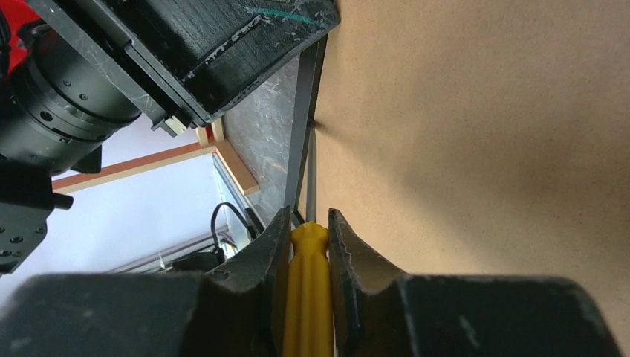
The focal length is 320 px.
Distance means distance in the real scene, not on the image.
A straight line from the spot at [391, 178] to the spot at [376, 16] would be three inches long.
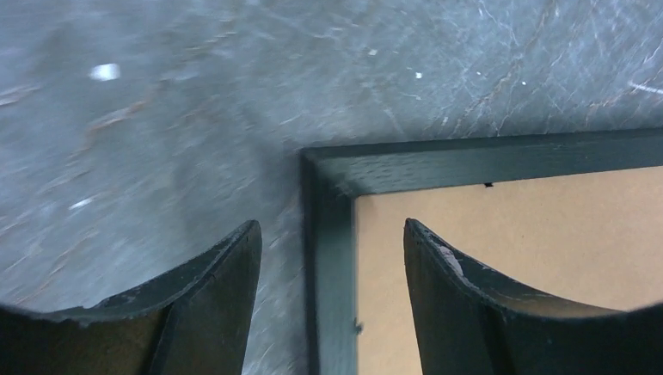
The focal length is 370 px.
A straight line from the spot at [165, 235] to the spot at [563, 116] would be nine inches long.
